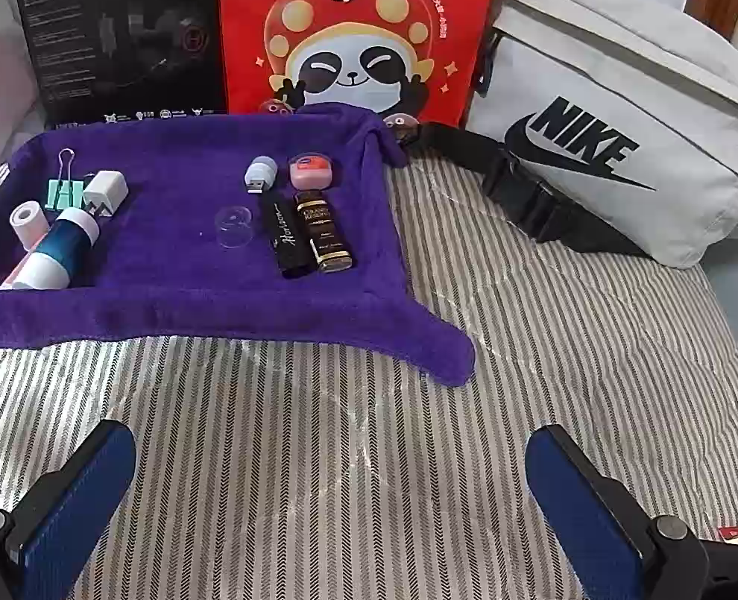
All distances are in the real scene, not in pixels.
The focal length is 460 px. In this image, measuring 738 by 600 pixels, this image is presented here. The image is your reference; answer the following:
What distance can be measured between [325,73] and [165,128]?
0.15 metres

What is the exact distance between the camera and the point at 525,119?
37.2cm

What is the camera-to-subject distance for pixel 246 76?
1.202ft

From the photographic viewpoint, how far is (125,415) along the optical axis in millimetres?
233

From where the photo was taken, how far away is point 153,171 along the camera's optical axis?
362 mm

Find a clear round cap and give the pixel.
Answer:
(235, 227)

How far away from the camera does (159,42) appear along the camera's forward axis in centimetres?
34.0

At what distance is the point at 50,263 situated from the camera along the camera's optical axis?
0.822ft

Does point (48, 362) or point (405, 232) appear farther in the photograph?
point (405, 232)

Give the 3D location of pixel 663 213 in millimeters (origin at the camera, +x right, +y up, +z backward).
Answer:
(254, 72, -329)

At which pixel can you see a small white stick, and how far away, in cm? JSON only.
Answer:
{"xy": [261, 175], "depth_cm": 34.3}

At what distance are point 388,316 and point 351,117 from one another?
0.20 metres

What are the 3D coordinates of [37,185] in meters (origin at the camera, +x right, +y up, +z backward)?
(-0.303, 0.105, -0.331)

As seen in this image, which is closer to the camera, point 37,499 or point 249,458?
point 37,499

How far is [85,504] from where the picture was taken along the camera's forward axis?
6.9cm

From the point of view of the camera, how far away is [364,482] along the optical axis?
229 millimetres

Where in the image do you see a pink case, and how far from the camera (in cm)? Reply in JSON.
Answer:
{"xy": [311, 171], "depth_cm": 35.1}

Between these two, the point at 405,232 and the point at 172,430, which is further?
the point at 405,232

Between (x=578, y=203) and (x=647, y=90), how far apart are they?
4.81 inches

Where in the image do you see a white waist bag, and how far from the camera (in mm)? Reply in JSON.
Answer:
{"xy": [636, 115], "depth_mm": 304}

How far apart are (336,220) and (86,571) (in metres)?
0.29

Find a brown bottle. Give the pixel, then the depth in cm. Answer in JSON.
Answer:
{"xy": [323, 231], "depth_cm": 32.0}
